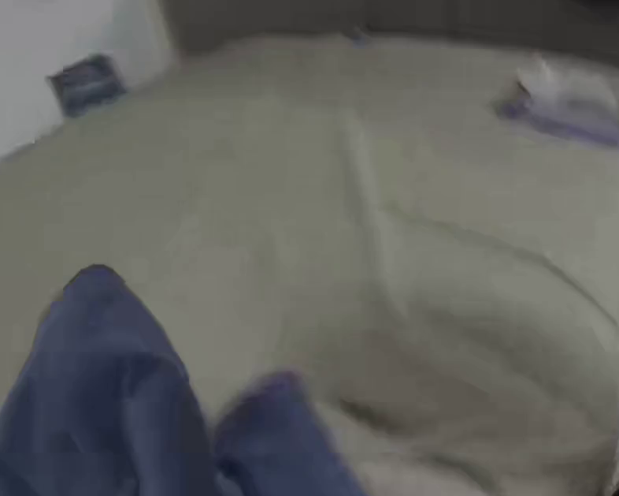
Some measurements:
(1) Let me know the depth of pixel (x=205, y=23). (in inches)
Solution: About 40.9 in.
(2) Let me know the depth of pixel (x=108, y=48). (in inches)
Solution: About 43.4 in.
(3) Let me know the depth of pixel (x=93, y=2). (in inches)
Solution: About 40.5 in.
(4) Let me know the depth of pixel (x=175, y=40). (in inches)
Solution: About 44.8 in.
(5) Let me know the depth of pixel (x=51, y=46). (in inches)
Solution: About 38.3 in.
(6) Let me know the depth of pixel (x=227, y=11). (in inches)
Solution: About 38.4 in.
